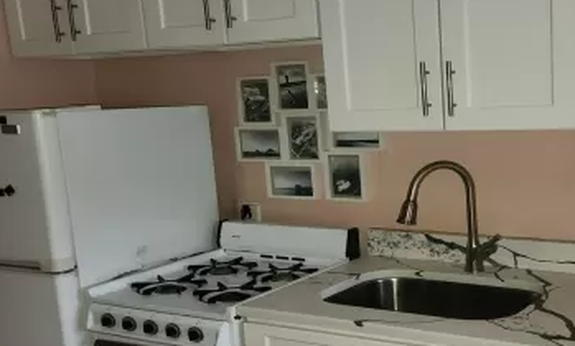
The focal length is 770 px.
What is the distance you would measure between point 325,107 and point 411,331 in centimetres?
115

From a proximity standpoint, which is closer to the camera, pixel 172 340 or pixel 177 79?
pixel 172 340

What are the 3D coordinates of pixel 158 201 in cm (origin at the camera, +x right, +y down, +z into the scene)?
(-48, 11, 299)

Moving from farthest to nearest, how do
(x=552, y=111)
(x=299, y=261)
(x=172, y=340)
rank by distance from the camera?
(x=299, y=261) → (x=172, y=340) → (x=552, y=111)

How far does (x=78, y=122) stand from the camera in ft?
8.88

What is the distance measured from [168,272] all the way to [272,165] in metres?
0.58

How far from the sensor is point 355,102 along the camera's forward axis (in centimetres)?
241

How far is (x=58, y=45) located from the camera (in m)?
3.17

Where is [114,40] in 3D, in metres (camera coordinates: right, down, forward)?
(-0.64, -0.49, 2.99)

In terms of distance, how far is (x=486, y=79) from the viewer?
2.15 meters

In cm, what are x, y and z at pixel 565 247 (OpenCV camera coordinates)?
(90, 24, 241)

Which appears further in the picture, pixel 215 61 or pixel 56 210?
pixel 215 61

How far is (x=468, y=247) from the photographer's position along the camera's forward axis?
8.22 feet

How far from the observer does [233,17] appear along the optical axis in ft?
8.75

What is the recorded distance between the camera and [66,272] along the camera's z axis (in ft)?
8.77

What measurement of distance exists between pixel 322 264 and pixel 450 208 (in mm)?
529

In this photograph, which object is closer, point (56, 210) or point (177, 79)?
point (56, 210)

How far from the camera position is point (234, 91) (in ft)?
10.5

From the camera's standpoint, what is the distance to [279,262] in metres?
2.99

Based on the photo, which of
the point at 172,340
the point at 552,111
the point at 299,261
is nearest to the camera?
the point at 552,111

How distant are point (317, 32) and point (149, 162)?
887mm

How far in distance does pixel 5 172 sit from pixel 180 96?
903 millimetres

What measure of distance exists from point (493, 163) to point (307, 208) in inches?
32.0
